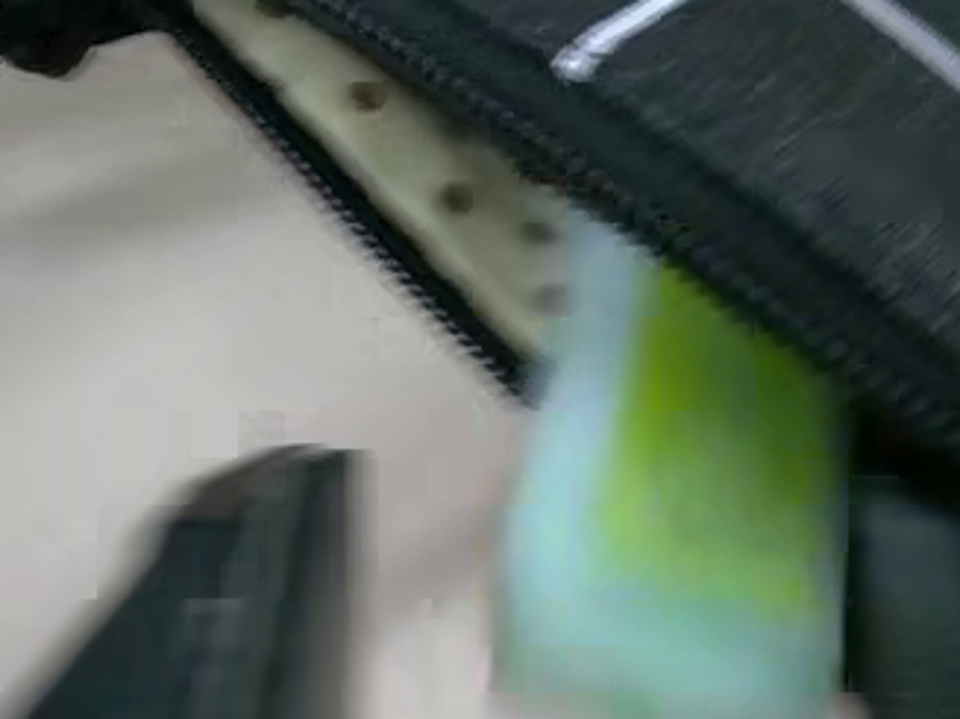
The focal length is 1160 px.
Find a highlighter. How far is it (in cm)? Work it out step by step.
Pixel: (679, 512)
Edge pixels: (523, 460), (847, 531)
Size in the image = sqrt((847 - 523)**2 + (531 - 460)**2) = 332 px
Actual size ~ 2.5 cm
Depth = focal length * actual size / size in the image = 1160 * 2.5 / 332 = 8.7 cm
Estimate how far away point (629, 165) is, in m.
0.085
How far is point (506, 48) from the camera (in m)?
0.090
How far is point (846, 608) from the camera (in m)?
0.085
